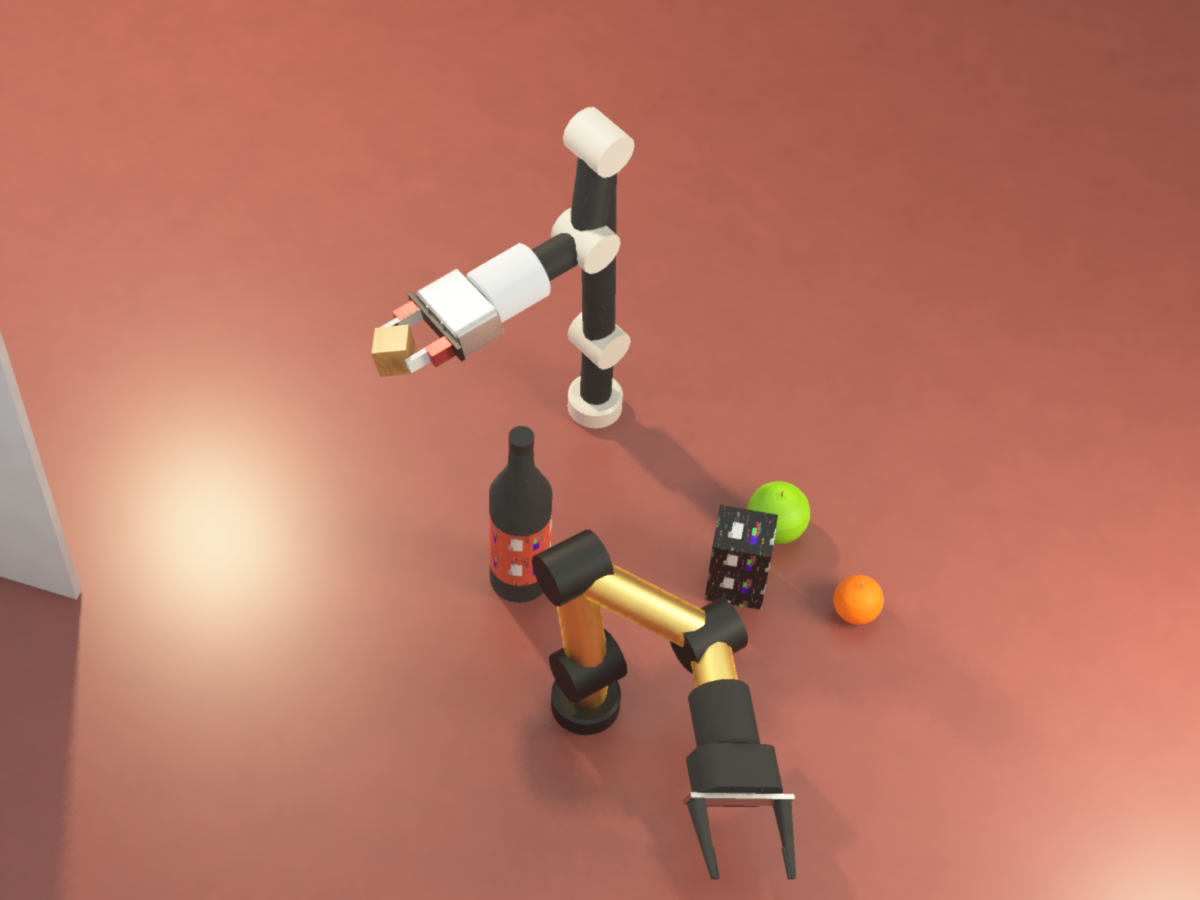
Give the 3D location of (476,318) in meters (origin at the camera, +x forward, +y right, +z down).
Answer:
(2.302, -0.139, -0.148)

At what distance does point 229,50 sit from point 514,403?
0.807 meters

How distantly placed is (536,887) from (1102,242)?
4.252 ft

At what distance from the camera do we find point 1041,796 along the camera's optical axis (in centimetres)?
243.5

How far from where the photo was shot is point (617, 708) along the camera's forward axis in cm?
245.0

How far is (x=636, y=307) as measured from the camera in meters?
2.860

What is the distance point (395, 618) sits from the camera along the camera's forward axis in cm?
254.6

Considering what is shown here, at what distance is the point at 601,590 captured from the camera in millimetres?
2289

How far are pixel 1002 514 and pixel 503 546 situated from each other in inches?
26.61

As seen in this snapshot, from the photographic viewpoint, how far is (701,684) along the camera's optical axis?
90.67 inches

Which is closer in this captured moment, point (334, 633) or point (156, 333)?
point (334, 633)

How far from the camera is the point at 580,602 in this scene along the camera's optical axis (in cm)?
230.2

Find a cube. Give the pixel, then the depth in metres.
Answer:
[393,349], 2.294 metres

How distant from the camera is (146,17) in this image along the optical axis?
3168mm

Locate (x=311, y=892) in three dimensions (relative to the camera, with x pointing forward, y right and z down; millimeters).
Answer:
(2328, -329, 504)

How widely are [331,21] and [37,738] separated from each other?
1283 millimetres

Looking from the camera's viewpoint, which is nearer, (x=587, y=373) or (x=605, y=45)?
(x=587, y=373)

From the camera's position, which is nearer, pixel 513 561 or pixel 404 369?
pixel 404 369
